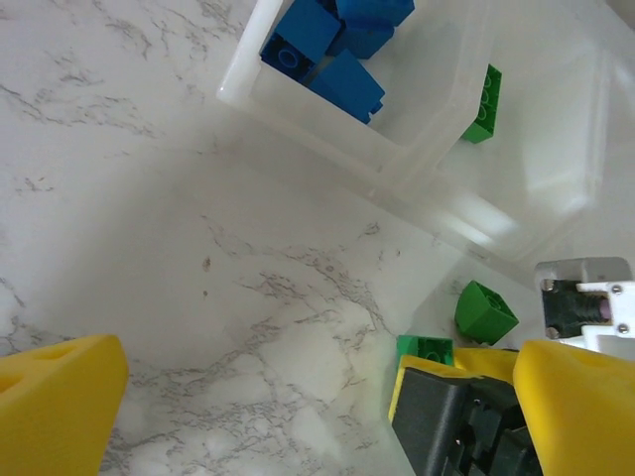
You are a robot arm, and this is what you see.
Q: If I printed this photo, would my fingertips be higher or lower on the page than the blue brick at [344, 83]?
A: The fingertips are lower in the photo.
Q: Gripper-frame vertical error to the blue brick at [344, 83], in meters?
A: The up/down offset of the blue brick at [344, 83] from the tool axis, in gripper coordinates, is 0.037 meters up.
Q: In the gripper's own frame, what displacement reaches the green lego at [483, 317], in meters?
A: It's 0.115 meters right, 0.113 meters down and 0.144 meters forward in the gripper's frame.
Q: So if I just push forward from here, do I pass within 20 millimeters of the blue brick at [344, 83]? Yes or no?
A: No.
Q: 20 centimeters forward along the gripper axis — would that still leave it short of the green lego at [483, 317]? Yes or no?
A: No.
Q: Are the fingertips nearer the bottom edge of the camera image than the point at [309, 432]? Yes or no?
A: No.
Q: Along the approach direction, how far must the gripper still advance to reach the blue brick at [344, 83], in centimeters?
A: Something like 18.8 centimeters.
